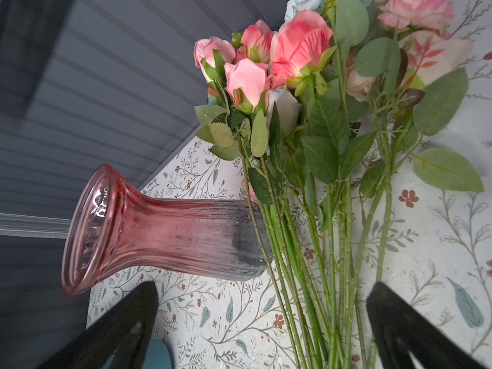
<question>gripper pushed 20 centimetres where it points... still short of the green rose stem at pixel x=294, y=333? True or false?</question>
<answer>false</answer>
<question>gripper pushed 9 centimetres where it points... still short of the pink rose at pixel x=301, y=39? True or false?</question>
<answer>true</answer>
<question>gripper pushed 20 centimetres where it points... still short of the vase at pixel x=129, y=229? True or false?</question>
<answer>false</answer>
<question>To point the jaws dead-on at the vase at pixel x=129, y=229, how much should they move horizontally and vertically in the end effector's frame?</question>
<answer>10.6 centimetres left / 3.1 centimetres down</answer>
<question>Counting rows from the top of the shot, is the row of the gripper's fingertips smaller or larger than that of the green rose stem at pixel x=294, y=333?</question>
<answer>smaller</answer>
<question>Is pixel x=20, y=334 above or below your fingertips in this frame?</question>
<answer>below</answer>
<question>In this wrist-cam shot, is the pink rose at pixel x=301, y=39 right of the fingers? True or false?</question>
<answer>true</answer>
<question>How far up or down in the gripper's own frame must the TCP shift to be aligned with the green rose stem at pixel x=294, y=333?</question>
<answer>16.6 centimetres down</answer>
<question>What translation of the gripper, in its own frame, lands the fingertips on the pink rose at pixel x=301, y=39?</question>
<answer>4.2 centimetres right / 9.9 centimetres up / 18.7 centimetres forward</answer>
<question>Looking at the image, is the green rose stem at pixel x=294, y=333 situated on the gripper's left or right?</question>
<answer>right</answer>
